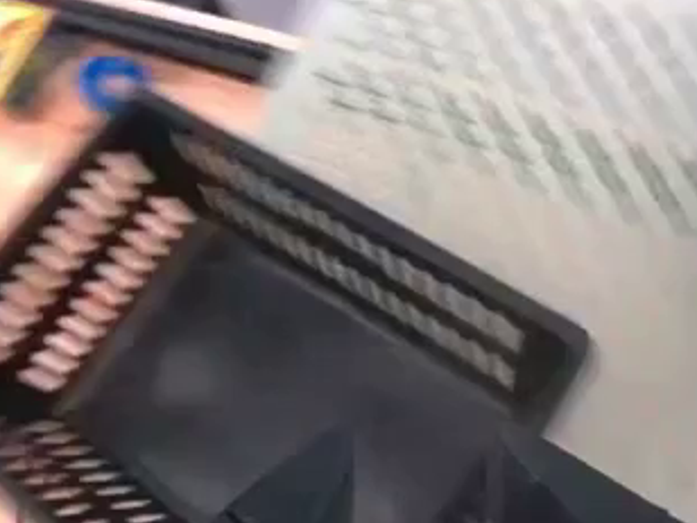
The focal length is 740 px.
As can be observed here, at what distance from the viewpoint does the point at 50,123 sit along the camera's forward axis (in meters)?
0.508

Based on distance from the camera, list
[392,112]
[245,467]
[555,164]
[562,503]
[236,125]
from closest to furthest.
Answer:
[562,503] → [555,164] → [392,112] → [245,467] → [236,125]

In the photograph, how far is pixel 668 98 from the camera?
228 millimetres

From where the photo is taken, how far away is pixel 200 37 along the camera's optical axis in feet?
1.560

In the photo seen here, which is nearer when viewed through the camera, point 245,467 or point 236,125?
point 245,467

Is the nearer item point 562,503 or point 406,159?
point 562,503

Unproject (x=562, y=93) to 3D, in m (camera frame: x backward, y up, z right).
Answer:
(-0.238, 0.053, 0.069)

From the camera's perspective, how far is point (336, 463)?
8.8 cm

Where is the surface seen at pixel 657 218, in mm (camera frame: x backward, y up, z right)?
(-219, 13, 93)

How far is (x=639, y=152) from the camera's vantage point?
0.737 ft

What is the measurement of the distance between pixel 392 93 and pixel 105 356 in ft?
0.736

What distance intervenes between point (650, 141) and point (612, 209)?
24 millimetres

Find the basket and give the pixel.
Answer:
[234,365]

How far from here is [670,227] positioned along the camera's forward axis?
219mm

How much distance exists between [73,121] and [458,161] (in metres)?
0.347

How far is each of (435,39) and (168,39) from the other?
277 millimetres

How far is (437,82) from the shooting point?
252 millimetres

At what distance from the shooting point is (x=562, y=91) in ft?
0.782
